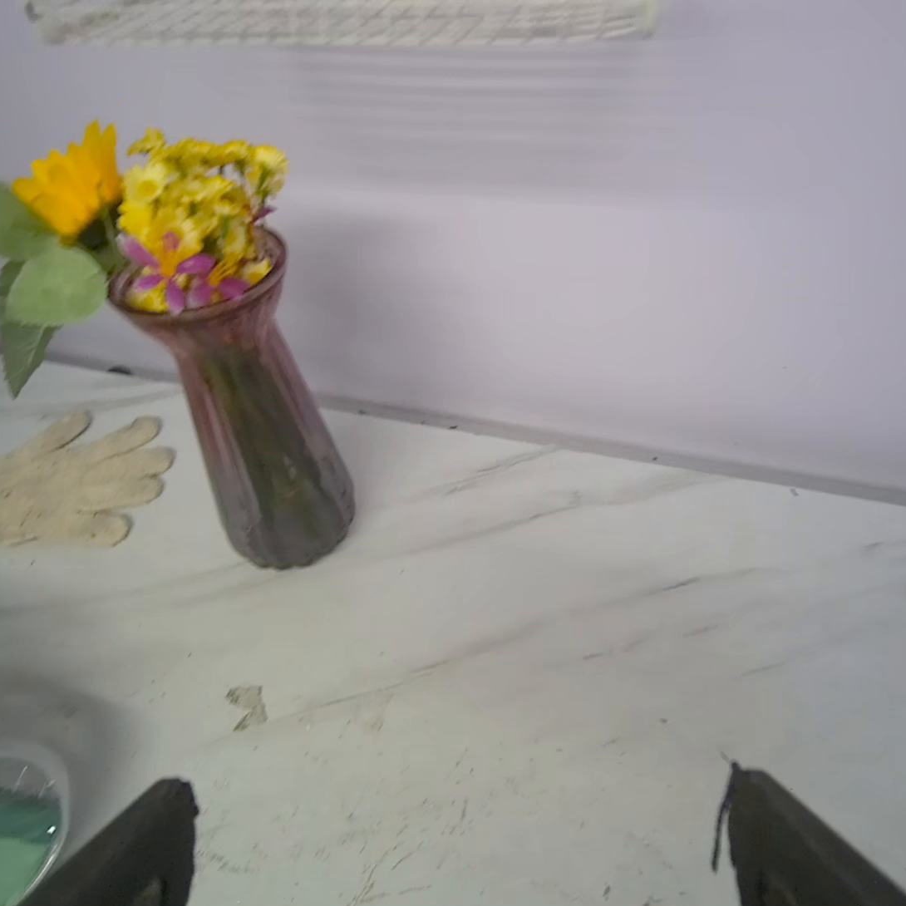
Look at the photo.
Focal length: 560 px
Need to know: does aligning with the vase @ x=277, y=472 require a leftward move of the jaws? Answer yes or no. Yes.
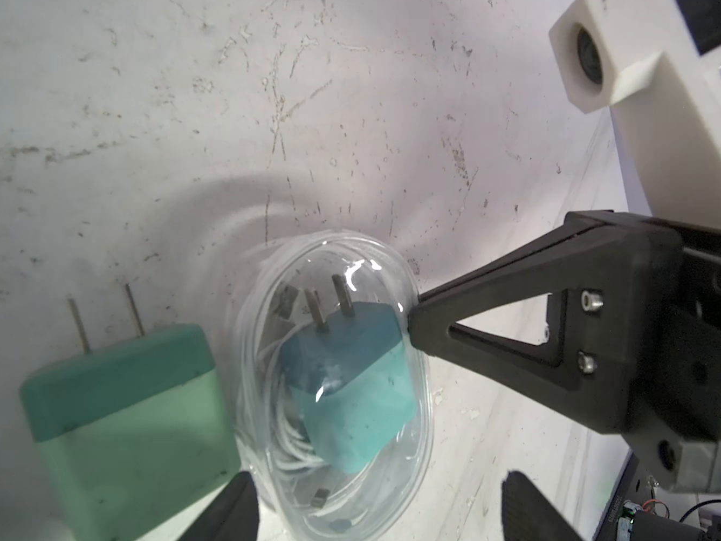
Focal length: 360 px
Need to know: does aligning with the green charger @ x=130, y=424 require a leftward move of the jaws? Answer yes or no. Yes.
